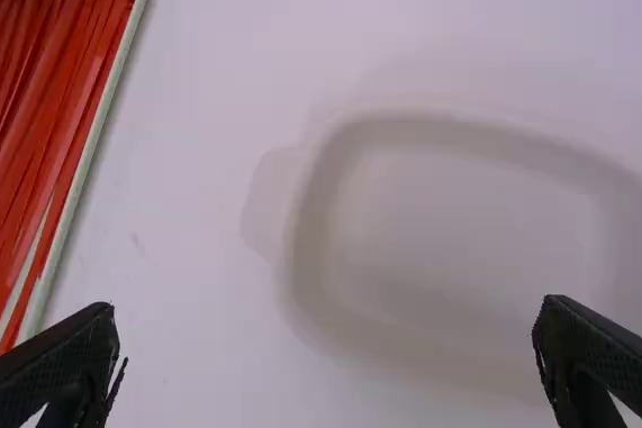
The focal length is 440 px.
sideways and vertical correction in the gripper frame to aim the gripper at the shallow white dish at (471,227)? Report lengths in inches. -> Right 3.3 inches, down 2.9 inches
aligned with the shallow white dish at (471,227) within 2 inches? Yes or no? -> No
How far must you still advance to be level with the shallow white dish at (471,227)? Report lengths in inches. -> Roughly 5.7 inches
